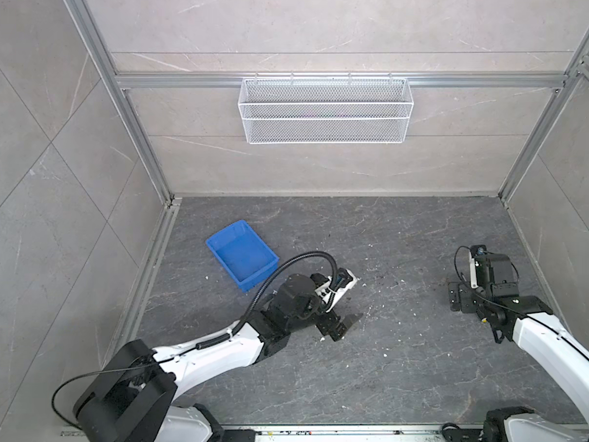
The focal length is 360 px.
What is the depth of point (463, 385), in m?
0.839
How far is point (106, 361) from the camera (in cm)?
92.1
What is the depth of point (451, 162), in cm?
118.0
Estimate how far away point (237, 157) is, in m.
1.151
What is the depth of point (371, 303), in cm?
97.5
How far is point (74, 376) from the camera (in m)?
0.418
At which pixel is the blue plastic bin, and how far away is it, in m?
(250, 261), 1.076 m
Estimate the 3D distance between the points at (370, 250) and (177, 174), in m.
0.702
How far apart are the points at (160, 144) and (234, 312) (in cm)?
58.2
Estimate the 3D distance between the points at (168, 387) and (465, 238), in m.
0.959
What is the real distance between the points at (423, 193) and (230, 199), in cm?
68.7
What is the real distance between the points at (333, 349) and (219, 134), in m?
0.706
